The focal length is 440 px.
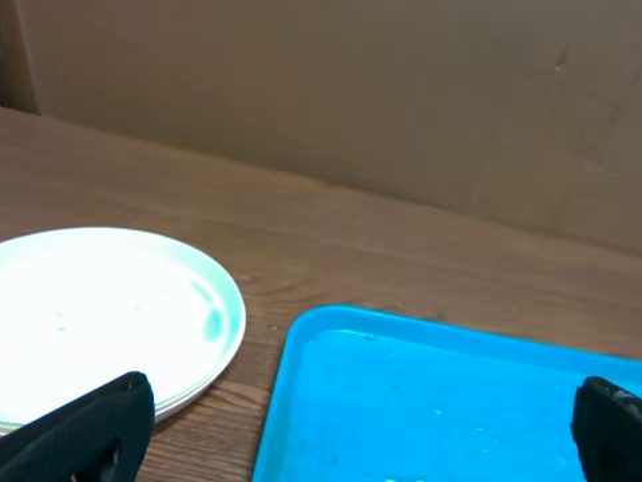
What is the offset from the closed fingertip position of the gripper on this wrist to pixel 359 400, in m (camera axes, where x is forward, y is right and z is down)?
(0.201, 0.018, 0.075)

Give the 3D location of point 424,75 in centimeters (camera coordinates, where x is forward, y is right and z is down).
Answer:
(52.6, 12.9, -20.4)

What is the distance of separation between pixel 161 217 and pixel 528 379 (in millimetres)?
379

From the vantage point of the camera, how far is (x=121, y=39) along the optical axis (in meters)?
0.573

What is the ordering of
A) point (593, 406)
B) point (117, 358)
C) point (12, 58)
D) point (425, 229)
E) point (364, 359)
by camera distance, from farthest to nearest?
point (12, 58)
point (425, 229)
point (364, 359)
point (117, 358)
point (593, 406)

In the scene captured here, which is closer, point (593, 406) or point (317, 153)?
point (593, 406)

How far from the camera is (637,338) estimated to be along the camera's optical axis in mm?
426

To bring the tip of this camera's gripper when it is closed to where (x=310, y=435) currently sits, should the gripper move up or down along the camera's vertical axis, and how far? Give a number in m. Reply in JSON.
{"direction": "down", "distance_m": 0.086}

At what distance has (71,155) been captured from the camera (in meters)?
0.540

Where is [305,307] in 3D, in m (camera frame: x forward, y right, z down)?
(0.377, -0.012, 0.057)

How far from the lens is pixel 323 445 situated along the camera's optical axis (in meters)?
0.264

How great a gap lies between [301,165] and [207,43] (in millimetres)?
190

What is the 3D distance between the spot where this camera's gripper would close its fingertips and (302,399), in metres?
0.208

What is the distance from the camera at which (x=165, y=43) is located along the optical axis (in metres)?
0.565

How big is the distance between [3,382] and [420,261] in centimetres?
36.6

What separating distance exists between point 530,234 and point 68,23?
26.40 inches

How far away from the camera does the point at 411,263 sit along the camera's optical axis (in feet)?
1.545

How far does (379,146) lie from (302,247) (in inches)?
8.17

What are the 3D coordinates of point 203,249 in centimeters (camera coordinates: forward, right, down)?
(42.4, -10.9, 0.8)

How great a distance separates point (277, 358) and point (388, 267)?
180 millimetres

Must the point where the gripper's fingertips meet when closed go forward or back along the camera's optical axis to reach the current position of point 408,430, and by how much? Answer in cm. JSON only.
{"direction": "forward", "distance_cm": 18.7}

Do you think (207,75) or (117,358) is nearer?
(117,358)

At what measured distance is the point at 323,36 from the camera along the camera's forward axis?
522mm

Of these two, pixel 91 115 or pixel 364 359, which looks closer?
pixel 364 359

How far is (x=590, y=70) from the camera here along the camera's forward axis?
19.30 inches

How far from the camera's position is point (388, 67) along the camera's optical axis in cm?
52.7

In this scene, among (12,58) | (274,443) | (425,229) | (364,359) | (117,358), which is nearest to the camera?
(274,443)
